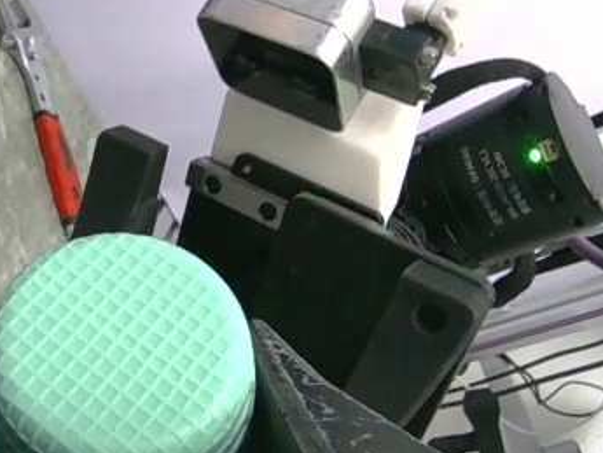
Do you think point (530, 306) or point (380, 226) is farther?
point (530, 306)

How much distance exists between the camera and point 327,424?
0.093 meters

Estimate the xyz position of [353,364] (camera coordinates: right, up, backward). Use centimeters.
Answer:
(1.4, -4.0, -22.5)

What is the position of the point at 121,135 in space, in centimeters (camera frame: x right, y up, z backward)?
(-5.5, 2.8, -22.4)

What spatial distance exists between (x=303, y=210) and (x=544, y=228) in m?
0.093

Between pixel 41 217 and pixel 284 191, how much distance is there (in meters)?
0.418

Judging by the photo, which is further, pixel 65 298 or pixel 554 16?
pixel 554 16

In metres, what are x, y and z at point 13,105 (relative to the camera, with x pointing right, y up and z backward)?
(-0.249, 0.105, -0.623)

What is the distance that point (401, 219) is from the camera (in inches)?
11.29

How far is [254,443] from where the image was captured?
11.6 centimetres

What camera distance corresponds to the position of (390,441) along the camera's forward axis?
0.090m

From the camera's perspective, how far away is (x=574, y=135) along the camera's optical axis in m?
0.266

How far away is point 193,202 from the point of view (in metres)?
0.246

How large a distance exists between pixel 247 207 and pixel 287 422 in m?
0.145

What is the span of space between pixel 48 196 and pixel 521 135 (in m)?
0.458

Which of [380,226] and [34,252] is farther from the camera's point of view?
[34,252]

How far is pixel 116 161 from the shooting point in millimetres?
223

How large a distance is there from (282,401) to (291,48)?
0.116 m

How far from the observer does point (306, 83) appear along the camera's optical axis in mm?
207

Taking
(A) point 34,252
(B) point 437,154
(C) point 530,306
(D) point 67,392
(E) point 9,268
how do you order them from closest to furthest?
1. (D) point 67,392
2. (B) point 437,154
3. (E) point 9,268
4. (A) point 34,252
5. (C) point 530,306

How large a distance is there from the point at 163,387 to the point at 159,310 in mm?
12

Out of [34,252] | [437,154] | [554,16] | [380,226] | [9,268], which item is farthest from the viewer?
[554,16]

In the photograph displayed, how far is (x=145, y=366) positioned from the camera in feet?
0.346
